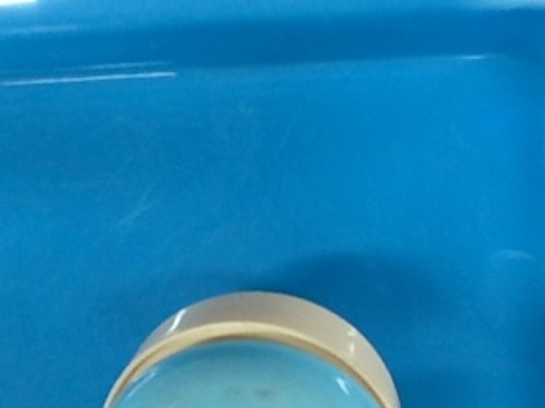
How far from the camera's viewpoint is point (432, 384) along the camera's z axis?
0.181 meters

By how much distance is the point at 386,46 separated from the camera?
156mm

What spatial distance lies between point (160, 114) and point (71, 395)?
0.078 m

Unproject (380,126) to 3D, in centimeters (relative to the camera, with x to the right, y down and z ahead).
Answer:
(2.5, -1.8, 16.7)

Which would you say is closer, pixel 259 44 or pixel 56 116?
pixel 259 44

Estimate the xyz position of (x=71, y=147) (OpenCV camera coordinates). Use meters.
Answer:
(-0.048, -0.014, 0.177)

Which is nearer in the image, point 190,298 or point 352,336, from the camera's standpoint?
point 352,336

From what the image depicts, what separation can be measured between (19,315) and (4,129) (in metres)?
0.048

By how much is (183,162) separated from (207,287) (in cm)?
3.2

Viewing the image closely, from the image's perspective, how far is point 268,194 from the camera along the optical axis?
0.174 meters

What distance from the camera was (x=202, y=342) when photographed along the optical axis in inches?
5.30

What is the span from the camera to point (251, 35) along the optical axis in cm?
14.7

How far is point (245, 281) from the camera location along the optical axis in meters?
0.180

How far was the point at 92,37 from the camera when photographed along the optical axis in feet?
0.467

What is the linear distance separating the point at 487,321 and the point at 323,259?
42mm

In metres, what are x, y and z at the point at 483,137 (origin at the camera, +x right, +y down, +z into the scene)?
(0.048, -0.015, 0.165)

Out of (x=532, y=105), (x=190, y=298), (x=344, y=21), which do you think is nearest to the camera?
(x=344, y=21)

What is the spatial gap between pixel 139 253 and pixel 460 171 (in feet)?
0.261

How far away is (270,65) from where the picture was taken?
16.5 centimetres

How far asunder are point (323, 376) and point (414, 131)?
65 millimetres

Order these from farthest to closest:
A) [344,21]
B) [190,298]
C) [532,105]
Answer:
[190,298] → [532,105] → [344,21]

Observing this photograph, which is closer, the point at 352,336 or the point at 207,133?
the point at 352,336

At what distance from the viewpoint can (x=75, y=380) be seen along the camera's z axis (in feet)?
0.633
